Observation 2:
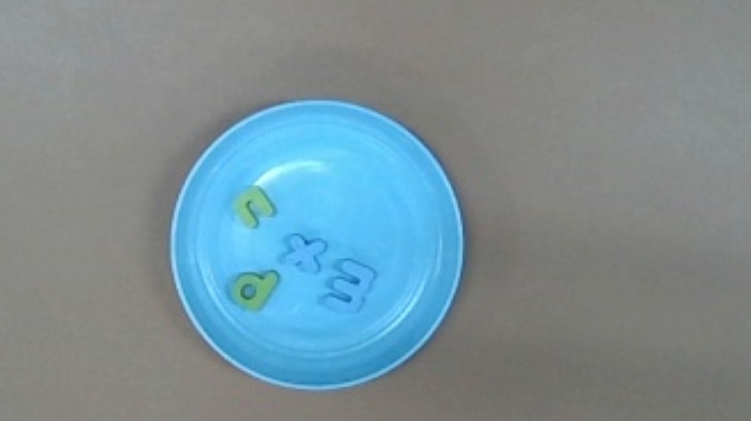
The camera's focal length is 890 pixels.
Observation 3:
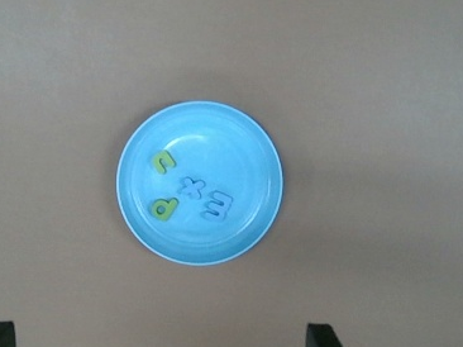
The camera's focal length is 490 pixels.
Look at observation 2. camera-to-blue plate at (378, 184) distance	0.624 m
